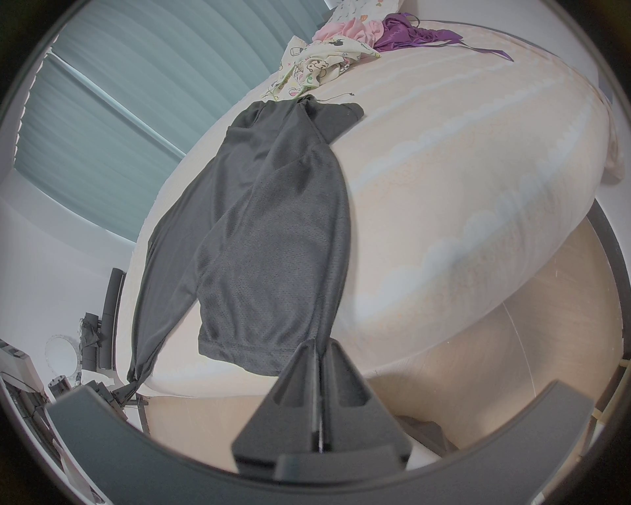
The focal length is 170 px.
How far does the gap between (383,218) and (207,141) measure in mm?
891

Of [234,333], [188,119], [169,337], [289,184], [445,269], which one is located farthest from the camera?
[188,119]

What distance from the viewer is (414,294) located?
85 mm

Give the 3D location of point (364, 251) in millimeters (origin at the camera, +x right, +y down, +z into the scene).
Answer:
(30, -1, 100)

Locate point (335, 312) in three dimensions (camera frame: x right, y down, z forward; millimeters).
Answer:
(12, 35, 97)

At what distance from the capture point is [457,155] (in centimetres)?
8.8

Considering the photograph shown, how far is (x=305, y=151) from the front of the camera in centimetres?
14.8

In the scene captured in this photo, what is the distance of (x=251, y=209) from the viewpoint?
14.8 cm

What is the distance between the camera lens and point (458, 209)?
8.0 cm

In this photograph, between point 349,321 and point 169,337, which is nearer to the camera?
point 349,321

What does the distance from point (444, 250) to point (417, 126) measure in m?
0.113

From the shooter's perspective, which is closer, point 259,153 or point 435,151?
point 435,151

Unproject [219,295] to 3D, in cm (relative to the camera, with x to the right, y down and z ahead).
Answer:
(-7.9, 3.5, 12.7)

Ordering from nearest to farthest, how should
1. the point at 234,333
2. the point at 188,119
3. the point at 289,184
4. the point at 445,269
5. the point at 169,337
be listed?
the point at 445,269
the point at 234,333
the point at 289,184
the point at 169,337
the point at 188,119

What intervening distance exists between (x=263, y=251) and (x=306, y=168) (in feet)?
0.272

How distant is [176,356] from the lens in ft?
0.520

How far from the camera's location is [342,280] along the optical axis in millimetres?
98

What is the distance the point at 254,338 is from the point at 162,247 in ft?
1.271

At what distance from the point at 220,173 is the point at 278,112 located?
0.505 feet

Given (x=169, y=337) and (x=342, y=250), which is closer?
(x=342, y=250)

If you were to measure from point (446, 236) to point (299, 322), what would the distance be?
100mm

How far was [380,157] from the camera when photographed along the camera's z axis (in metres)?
0.119

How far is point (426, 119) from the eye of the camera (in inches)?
4.34
